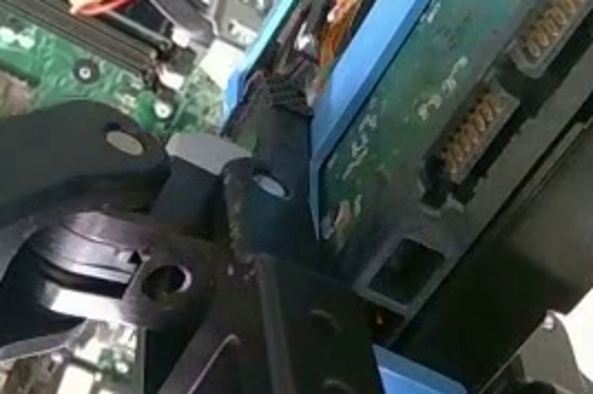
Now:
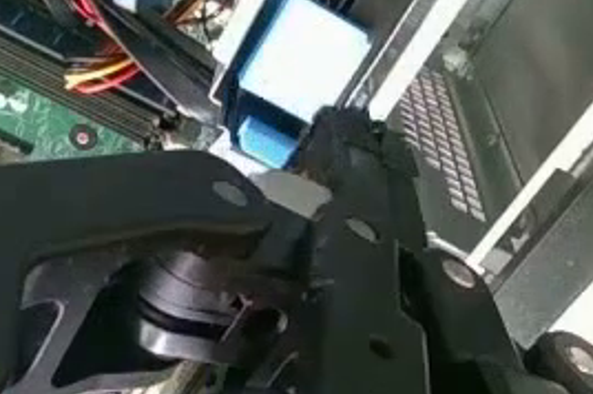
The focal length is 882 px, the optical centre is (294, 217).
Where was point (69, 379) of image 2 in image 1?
on the gripper
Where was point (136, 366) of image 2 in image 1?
on the gripper
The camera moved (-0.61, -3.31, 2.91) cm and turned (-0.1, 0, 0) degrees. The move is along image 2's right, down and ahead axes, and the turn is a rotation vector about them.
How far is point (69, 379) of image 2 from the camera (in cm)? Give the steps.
In image 1: it moves with the camera, so can't triangulate
Depth by eye ≈ 10.4 cm
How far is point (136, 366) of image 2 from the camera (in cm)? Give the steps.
In image 1: it moves with the camera, so can't triangulate
Depth by eye ≈ 10.9 cm
